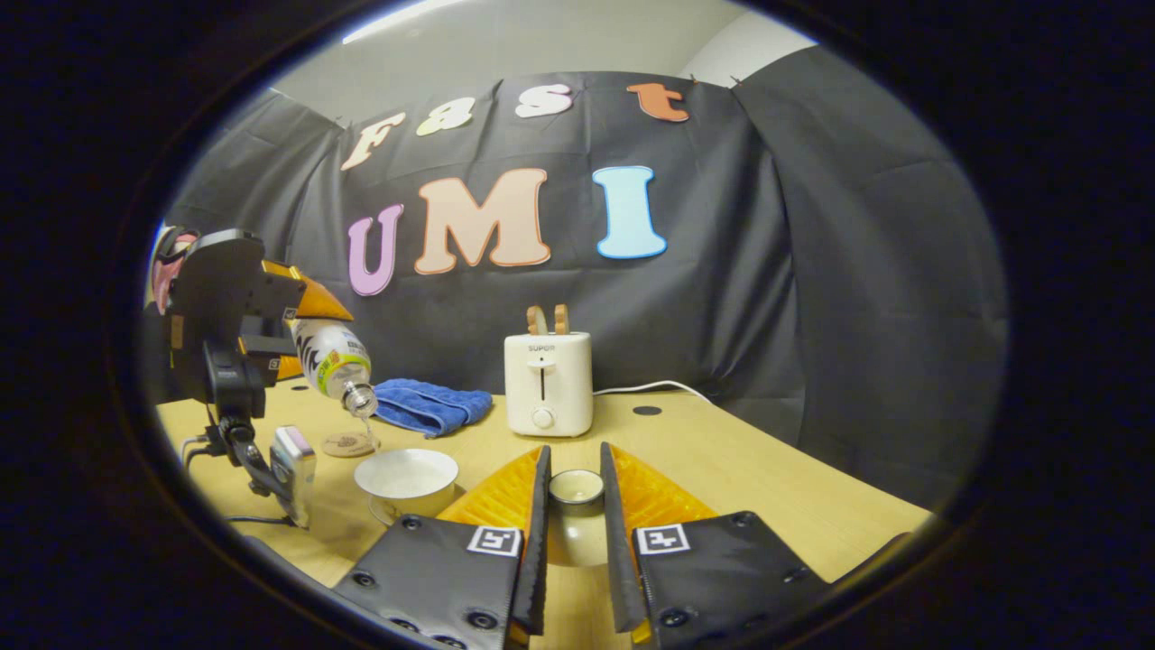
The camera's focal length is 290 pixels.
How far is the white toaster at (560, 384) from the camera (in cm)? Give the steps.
True size ~ 13.4 cm
Edge pixels: (506, 386), (591, 384)
Size in pixels = sqrt((591 - 506)**2 + (386 - 384)**2) = 85 px
Depth = focal length * true size / size in pixels = 290 * 13.4 / 85 = 45.7 cm
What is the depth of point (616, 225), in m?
0.716
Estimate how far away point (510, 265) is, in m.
0.735
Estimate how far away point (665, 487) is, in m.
0.098
